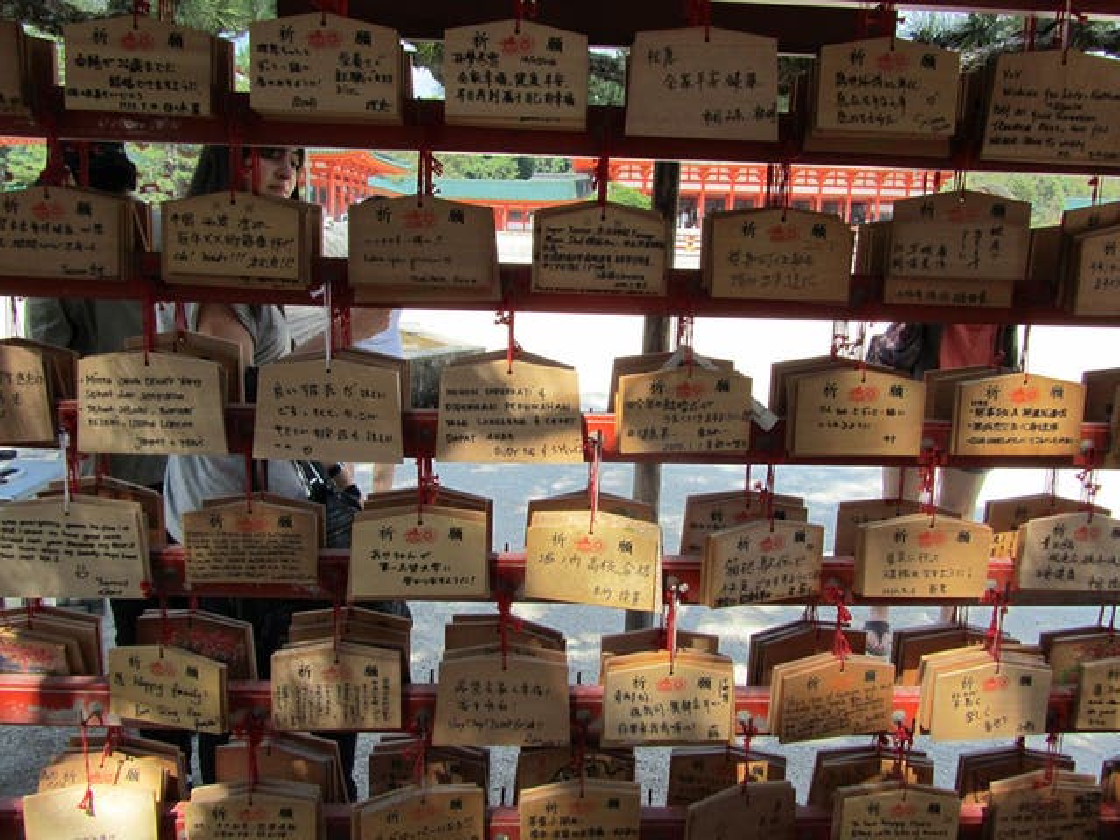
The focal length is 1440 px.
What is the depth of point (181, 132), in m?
1.353
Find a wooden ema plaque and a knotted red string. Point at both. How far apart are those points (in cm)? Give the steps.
Wooden ema plaque: at (144, 67), depth ≈ 130.5 cm
Knotted red string: at (86, 762), depth ≈ 148.6 cm
Gap in the image plane ≈ 68.0 cm
Depth gap = 148.6 − 130.5 = 18.1 cm
Distance = √(gap in the image plane² + depth gap²) = √(68.0² + 18.1²) = 70.4 cm
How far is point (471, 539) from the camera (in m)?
1.393
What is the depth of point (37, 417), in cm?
138.0
